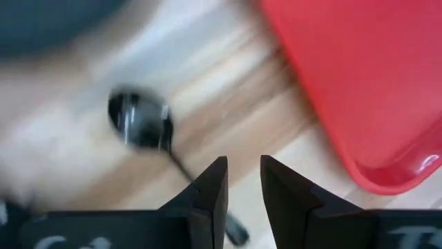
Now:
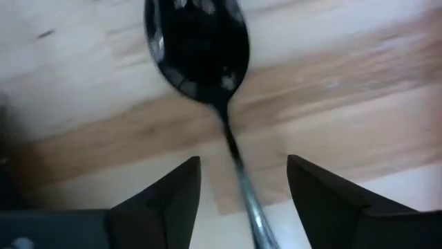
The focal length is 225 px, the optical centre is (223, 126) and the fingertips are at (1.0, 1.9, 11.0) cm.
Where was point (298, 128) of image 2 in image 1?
[214, 147]
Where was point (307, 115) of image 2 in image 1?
[216, 138]
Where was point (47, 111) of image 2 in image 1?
[62, 188]
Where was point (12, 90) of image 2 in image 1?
[36, 185]
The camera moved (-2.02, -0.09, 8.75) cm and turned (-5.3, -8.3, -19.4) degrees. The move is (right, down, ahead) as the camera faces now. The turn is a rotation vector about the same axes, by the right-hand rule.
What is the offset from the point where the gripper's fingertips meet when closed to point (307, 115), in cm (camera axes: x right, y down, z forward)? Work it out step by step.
Same point in image 1: (216, 138)
Lens distortion: small
Without the rotation = (216, 138) rotated by (5.3, 8.3, 19.4) degrees = (248, 120)
Shift in x = 248 − 307 = -59 px
Pixels from centre = 248 − 223 = 25 px
Depth = (focal length × move right − pixels from centre × move ahead) / shift = (225 × (-2.02) − 25 × 8.75) / (-59) = (-454.5 − 218.75) / (-59) = -673.25 / (-59) = 11.4 cm
Right of the camera = (x − centre x) × depth / focal length = (307 − 223) × 11.4 / 225 = 4.3 cm
Down from the camera = (y − centre y) × depth / focal length = (115 − 126) × 11.4 / 225 = -0.6 cm
From the fingertips = (right, down, depth) − fingertips = (4.3, -0.6, 11.4) − (1.0, 1.9, 11.0) = (3.3, -2.5, 0.4) cm
Between the fingers? no
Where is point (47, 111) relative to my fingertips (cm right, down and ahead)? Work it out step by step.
Same point in image 1: (62, 188)
Lens distortion: small
Without the rotation = (62, 188) rotated by (5.3, 8.3, 19.4) degrees = (101, 116)
Shift in x = 101 − 47 = 54 px
Pixels from centre = 101 − 223 = -122 px
Depth = (focal length × move right − pixels from centre × move ahead) / shift = (225 × (-2.02) − (-122) × 8.75) / 54 = (-454.5 − (-1067.5)) / 54 = 613 / 54 = 11.4 cm
Right of the camera ≈ -9.1 cm
Down from the camera ≈ -0.8 cm
From the fingertips = (right, down, depth) − fingertips = (-9.1, -0.8, 11.4) − (1.0, 1.9, 11.0) = (-10.1, -2.7, 0.4) cm
Between the fingers? no
